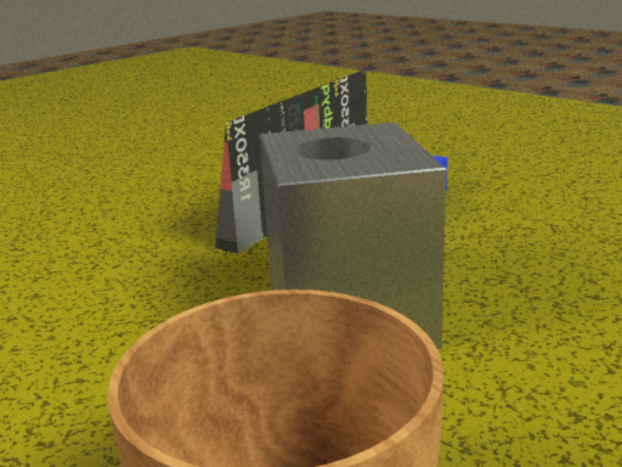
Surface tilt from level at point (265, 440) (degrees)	81 degrees
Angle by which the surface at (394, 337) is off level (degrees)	90 degrees
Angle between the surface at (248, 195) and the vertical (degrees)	0 degrees
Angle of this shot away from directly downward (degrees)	67 degrees
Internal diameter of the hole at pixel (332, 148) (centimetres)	2.8 centimetres
